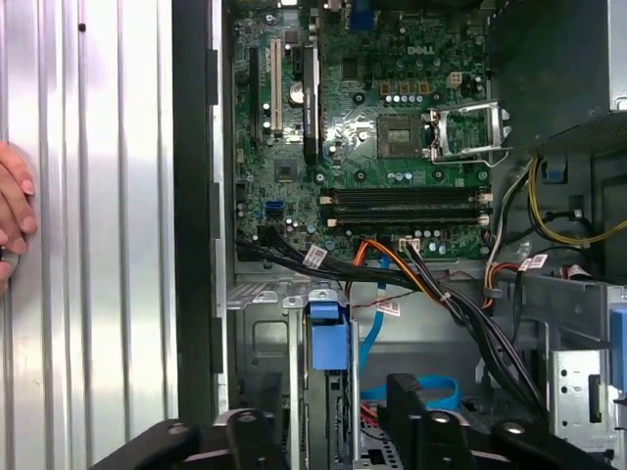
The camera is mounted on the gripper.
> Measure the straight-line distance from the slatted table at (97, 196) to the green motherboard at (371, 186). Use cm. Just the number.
27.7
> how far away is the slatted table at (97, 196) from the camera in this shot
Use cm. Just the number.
39.2
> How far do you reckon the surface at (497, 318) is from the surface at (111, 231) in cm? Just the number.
37.8
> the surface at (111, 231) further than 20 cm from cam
yep
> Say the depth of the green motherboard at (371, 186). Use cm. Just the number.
37.5
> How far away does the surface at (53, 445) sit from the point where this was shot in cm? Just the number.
38.8
